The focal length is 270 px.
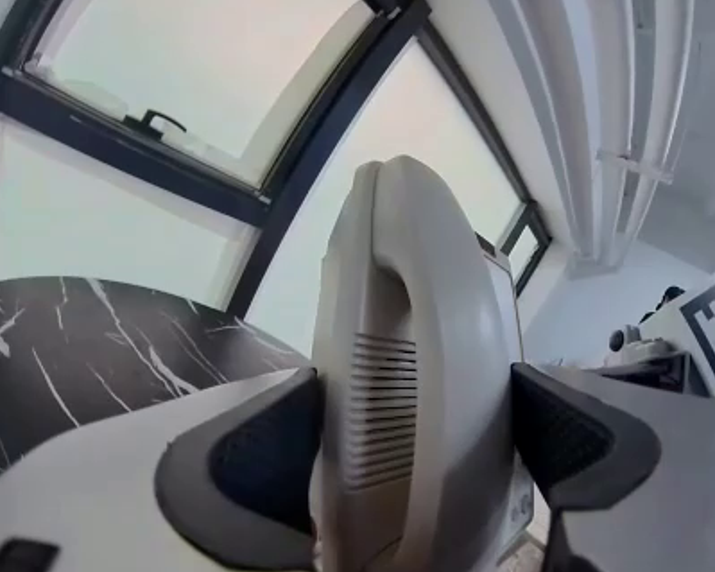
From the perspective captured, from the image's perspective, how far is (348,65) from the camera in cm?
67.9

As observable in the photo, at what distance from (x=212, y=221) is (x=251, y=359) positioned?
498 millimetres

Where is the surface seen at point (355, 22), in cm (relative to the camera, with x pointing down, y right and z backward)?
(-83.5, -5.3, -63.4)

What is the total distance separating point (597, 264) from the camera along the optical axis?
103.01 inches

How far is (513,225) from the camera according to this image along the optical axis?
1.768 meters

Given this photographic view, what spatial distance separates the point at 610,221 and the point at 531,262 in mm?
891

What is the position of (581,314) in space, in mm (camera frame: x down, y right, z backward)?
(476, 2753, -2697)

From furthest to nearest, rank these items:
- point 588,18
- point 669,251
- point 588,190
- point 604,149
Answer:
point 669,251
point 588,190
point 604,149
point 588,18

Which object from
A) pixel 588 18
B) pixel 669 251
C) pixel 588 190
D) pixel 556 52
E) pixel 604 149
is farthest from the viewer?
pixel 669 251

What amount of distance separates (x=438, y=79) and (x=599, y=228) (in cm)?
218.0

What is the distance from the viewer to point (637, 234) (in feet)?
4.703

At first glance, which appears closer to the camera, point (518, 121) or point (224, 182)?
point (224, 182)

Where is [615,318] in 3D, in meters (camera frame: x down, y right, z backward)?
(0.544, 3.082, -2.413)

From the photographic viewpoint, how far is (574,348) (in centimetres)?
269.9

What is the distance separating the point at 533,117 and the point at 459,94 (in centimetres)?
35.1

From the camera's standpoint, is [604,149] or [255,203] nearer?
[255,203]

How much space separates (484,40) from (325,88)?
1.874 feet

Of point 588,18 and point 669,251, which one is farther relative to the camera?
point 669,251

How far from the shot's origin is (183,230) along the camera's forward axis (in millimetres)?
786

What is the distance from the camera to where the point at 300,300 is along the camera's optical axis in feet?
3.889

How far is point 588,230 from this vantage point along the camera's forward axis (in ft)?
6.635

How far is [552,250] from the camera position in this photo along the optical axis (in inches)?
90.08

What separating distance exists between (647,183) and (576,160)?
1.571 feet
